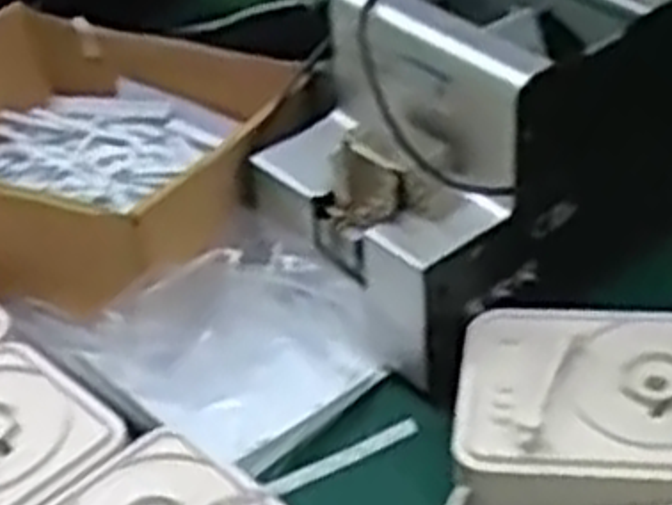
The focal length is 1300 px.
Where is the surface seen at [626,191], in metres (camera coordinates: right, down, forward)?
(0.140, -0.030, 0.628)

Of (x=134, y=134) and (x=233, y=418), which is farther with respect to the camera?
(x=134, y=134)

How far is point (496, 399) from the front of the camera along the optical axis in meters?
0.549

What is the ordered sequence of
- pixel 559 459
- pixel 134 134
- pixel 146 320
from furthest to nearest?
pixel 134 134 → pixel 146 320 → pixel 559 459

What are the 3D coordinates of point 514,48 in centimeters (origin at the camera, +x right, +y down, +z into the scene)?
(8.5, -9.7, 62.8)

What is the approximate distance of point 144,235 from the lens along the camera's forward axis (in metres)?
0.596

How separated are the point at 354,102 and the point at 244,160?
0.206ft

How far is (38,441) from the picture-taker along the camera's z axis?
22.09 inches

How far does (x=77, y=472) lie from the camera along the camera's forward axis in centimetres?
54.1

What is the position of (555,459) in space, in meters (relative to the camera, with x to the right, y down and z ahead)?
(0.088, 0.083, 0.515)

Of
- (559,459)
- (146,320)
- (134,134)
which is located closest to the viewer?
(559,459)

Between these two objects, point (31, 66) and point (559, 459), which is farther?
point (31, 66)

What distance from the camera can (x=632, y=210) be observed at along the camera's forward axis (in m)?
0.641

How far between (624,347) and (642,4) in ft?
0.516

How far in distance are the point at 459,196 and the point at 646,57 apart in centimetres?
10.6

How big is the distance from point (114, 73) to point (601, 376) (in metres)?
0.378

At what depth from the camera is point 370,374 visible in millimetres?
604

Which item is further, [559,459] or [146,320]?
[146,320]

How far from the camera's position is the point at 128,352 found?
23.57 inches

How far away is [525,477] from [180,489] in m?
0.139

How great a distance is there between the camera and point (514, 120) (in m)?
0.552

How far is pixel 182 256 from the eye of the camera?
619mm

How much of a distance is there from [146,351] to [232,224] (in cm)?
8.0
